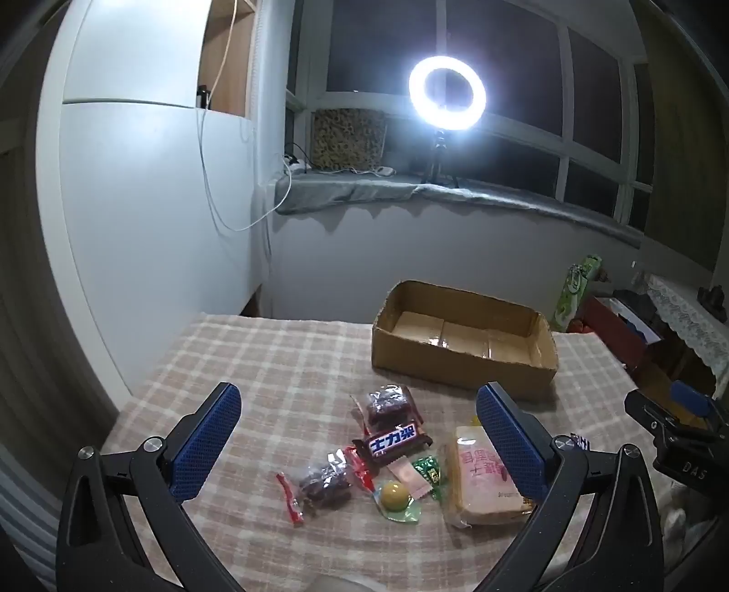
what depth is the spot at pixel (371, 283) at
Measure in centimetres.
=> It's 88.0 cm away.
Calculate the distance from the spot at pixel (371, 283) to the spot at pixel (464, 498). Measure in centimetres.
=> ~73.6 cm
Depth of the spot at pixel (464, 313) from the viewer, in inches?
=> 18.3 in.
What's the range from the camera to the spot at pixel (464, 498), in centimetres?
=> Roughly 18.1 cm.
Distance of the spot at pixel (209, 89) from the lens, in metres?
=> Close to 0.539 m.
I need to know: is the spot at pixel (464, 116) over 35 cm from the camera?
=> Yes
